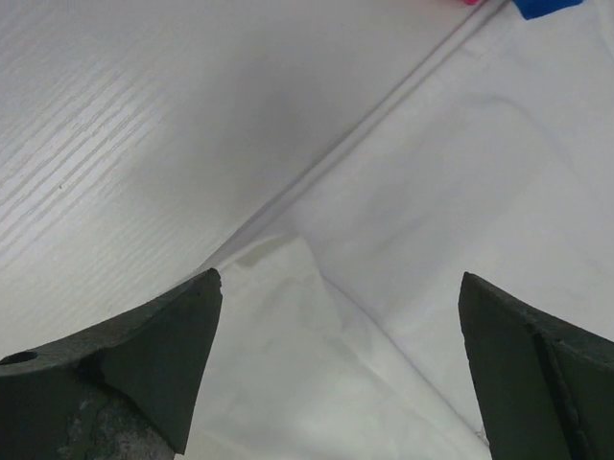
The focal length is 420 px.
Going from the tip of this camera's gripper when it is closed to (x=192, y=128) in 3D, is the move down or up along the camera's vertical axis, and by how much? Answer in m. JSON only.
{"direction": "up", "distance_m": 0.066}

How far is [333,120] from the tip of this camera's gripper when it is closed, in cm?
10.2

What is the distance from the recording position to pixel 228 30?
0.635ft

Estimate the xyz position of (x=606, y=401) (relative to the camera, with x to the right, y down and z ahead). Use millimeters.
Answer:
(49, 28, 63)

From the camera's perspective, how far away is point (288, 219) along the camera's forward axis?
223 millimetres

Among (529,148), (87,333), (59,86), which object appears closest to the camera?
(87,333)

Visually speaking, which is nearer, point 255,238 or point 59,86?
point 59,86

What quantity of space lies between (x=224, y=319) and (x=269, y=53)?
0.454ft

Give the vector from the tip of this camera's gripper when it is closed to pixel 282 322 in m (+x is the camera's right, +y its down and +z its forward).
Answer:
(-0.025, 0.034, 0.088)

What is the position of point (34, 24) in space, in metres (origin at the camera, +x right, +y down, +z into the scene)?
(-0.109, -0.082, 0.175)

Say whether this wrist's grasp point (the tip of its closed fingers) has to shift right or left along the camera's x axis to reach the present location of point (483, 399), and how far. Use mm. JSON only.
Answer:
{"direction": "right", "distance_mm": 42}

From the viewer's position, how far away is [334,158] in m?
0.222

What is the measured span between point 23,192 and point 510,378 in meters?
0.202

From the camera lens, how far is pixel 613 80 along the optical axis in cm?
26.2

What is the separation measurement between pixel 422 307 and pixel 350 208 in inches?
3.35

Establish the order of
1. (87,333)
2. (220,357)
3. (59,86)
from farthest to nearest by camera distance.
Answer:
(220,357) > (59,86) > (87,333)

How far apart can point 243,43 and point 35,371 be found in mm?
170

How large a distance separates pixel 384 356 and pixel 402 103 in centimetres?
15.7

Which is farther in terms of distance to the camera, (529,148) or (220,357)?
(529,148)

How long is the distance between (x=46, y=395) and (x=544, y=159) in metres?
0.287

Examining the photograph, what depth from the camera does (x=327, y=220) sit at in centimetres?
23.0

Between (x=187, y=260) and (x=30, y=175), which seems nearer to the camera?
(x=30, y=175)

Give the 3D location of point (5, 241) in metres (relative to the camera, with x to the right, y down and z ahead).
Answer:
(-0.131, 0.005, 0.192)

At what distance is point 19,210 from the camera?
190mm

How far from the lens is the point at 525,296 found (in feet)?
0.935

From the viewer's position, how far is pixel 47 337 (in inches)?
8.12

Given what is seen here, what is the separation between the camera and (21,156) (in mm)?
185
